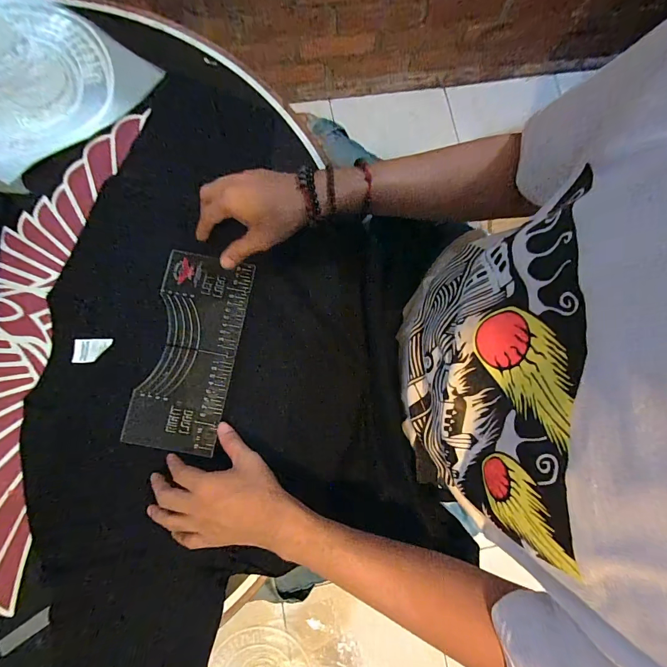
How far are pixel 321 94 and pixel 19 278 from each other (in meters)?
1.14

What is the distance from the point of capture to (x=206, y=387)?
446 millimetres

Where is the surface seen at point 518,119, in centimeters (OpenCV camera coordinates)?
(72.5, -82.8, 141.2)

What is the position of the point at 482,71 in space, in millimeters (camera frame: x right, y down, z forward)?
(508, -881, 1235)

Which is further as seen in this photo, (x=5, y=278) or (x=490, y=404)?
(x=5, y=278)

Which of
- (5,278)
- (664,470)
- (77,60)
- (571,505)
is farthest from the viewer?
(77,60)

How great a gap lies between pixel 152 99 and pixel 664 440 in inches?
27.62

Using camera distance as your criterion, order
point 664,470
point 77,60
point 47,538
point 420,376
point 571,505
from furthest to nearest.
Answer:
point 77,60
point 47,538
point 420,376
point 571,505
point 664,470

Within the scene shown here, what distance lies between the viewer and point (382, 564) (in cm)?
32.2

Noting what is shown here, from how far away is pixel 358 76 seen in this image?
1206 mm

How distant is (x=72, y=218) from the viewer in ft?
1.66

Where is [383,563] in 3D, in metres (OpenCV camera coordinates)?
(0.049, 0.225, 0.323)

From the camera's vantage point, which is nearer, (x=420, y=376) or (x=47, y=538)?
(x=420, y=376)

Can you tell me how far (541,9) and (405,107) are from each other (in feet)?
1.47

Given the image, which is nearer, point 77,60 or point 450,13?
point 77,60

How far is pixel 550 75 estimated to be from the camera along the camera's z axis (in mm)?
1276

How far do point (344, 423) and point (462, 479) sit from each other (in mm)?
204

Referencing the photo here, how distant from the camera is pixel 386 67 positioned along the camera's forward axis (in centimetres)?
118.9

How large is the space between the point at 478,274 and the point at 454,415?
12.7 cm

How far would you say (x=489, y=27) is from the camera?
109.5 cm

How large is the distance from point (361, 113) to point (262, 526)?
4.709 feet

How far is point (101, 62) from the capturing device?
1.872 feet

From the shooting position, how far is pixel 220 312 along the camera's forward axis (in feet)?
1.54
